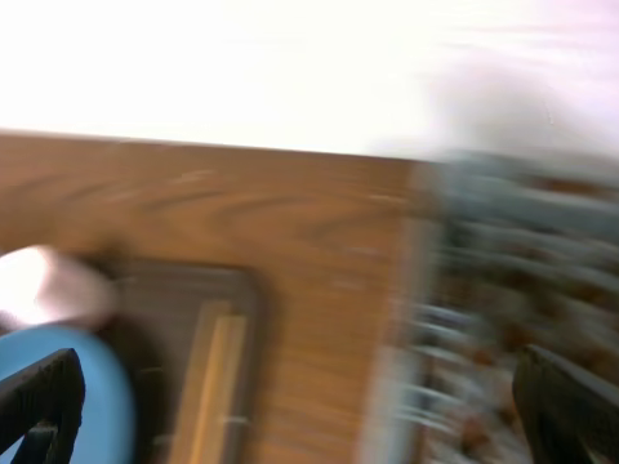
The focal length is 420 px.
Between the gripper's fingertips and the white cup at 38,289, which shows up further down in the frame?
In the frame, the gripper's fingertips appear further down.
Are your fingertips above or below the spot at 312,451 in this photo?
In the photo, the fingertips are above the spot at 312,451.
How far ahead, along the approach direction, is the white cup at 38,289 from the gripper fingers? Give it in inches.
Approximately 9.0in.
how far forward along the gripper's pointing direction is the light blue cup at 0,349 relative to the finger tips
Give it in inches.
8.6in along the approach axis.
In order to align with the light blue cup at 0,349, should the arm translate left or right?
Left, I think.
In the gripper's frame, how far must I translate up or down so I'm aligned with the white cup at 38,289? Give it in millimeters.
Move the gripper 122mm down.
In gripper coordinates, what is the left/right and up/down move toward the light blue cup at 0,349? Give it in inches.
You'd move 10.6in to the left and 7.0in down.
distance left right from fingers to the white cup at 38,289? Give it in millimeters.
From here, 227mm to the left.
